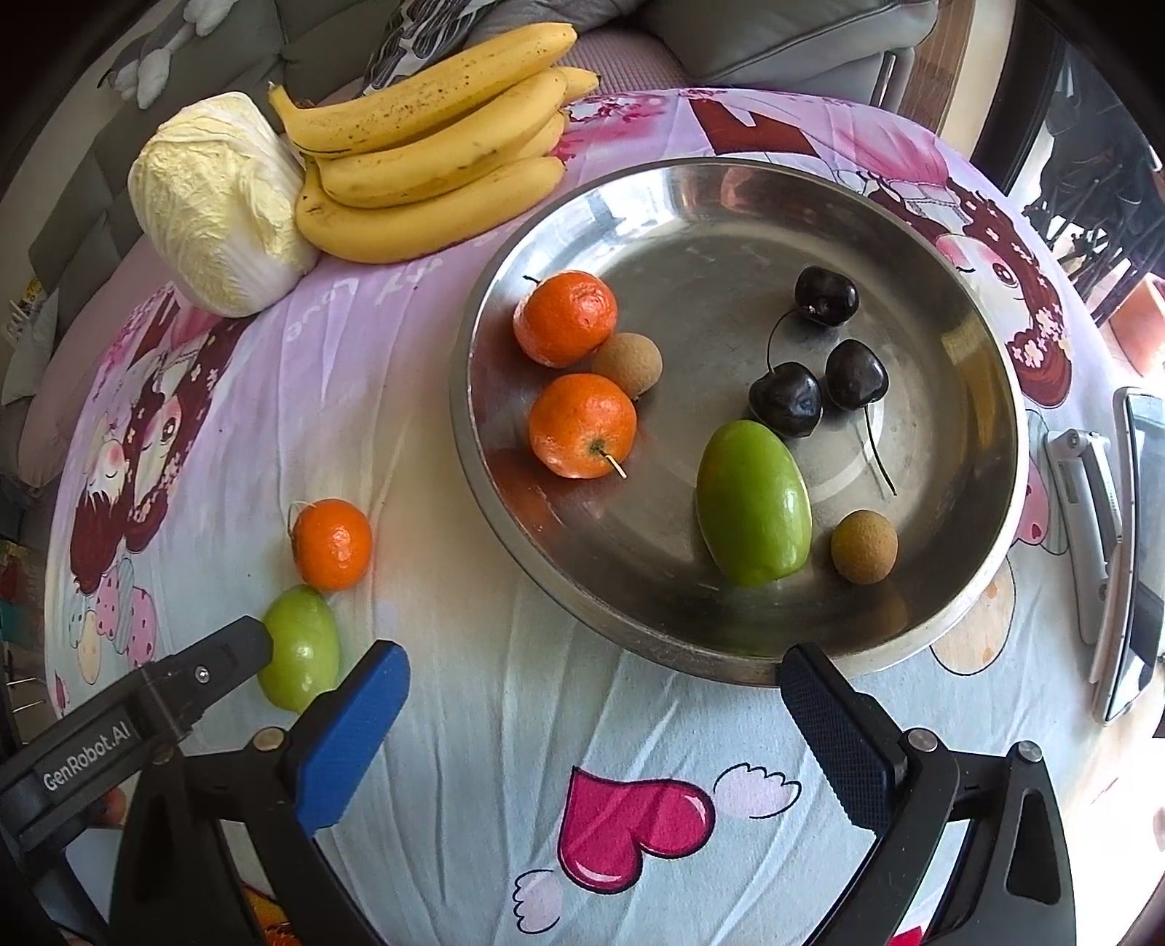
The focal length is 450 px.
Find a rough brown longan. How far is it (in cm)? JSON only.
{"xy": [628, 362], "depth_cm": 15.6}
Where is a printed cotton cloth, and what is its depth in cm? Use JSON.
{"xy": [583, 728], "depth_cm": 13.8}
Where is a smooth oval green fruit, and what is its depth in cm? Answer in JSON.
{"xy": [754, 503], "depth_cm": 12.5}
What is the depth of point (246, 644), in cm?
11.4
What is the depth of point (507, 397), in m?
0.165
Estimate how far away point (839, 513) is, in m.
0.151
